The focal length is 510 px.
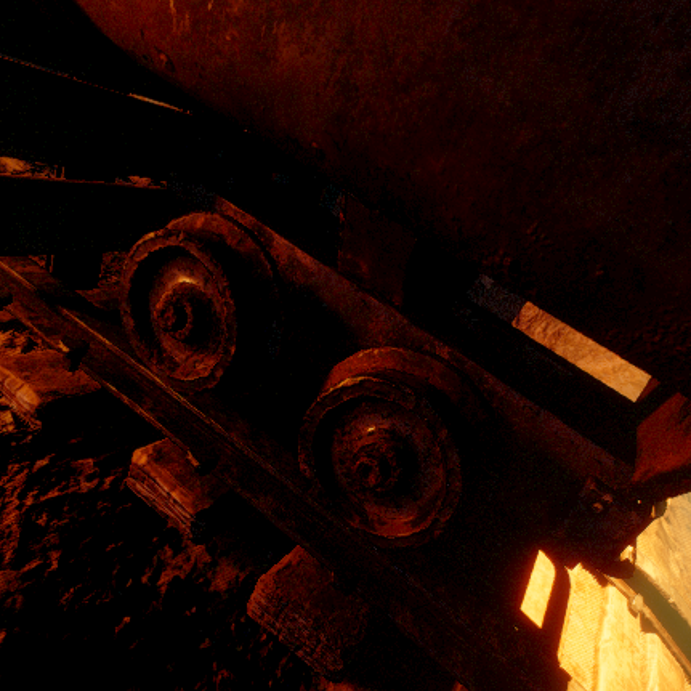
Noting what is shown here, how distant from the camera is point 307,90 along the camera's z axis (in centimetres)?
81

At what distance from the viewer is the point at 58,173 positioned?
147 centimetres

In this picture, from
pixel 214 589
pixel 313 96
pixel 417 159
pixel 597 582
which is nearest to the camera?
pixel 417 159

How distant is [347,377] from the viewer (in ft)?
3.47

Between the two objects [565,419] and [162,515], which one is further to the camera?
[162,515]

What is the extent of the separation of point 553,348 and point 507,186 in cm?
275

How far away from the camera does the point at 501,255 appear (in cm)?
73

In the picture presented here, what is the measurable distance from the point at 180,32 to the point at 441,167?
51 cm

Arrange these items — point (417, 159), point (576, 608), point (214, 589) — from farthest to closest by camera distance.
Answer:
point (576, 608) > point (214, 589) > point (417, 159)

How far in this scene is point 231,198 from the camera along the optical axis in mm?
1289

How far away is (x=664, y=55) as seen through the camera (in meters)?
0.58

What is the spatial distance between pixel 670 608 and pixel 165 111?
2.04 meters

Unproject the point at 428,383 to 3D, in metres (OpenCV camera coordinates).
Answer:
(0.16, 0.08, 0.96)

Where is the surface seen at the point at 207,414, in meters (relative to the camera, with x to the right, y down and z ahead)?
(-0.31, 0.16, 1.16)

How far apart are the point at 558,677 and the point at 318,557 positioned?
519 millimetres

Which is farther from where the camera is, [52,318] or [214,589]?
[52,318]

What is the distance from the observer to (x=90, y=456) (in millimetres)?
1163

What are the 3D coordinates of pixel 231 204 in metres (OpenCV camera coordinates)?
(-0.26, -0.31, 1.24)

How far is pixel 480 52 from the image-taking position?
0.68 metres

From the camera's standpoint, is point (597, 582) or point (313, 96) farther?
point (597, 582)

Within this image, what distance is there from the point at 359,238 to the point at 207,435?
56cm

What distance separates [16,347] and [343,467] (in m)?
0.91

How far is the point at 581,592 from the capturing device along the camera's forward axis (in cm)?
136
